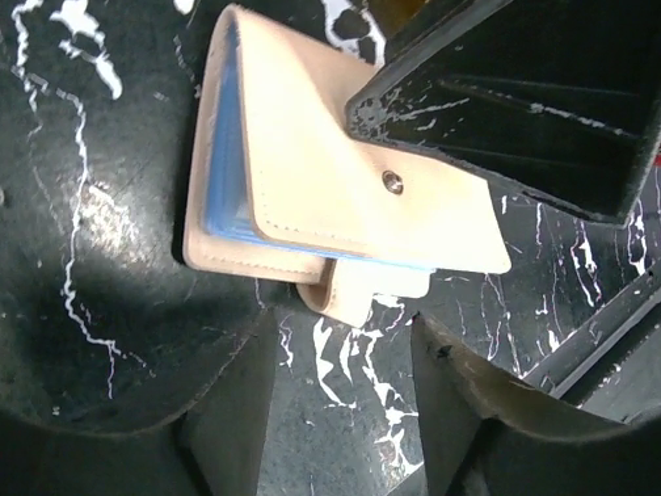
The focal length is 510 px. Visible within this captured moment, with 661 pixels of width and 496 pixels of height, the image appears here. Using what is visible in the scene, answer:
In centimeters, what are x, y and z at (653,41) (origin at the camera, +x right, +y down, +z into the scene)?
(6.3, -4.0, 9.7)

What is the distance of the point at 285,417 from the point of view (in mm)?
181

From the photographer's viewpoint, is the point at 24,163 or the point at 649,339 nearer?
the point at 24,163

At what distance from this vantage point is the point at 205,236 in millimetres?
154

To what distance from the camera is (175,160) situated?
15.5 centimetres

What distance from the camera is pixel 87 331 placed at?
144mm

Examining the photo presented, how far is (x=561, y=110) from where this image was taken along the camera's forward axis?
0.113m

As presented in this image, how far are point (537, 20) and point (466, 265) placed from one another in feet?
0.265

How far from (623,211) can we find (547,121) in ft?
0.089

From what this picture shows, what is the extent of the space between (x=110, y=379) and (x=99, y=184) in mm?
56

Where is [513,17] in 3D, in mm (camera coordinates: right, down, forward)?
(40, -50, 110)

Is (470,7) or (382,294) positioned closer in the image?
(470,7)

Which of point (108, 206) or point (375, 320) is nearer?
point (108, 206)

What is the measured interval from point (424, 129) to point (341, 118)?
0.028m

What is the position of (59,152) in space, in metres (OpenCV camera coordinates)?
(-0.072, -0.025, 0.138)

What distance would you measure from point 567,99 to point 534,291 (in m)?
0.167

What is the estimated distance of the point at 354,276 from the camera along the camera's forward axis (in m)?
0.178

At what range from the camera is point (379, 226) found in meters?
0.147

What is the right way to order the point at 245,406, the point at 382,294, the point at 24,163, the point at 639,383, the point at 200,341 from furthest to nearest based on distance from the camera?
1. the point at 639,383
2. the point at 382,294
3. the point at 200,341
4. the point at 24,163
5. the point at 245,406

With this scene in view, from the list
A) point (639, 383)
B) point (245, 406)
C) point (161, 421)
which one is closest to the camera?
point (161, 421)

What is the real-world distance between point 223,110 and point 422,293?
0.352ft

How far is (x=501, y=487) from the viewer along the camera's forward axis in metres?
0.062

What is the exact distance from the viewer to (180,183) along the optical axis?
0.157 metres
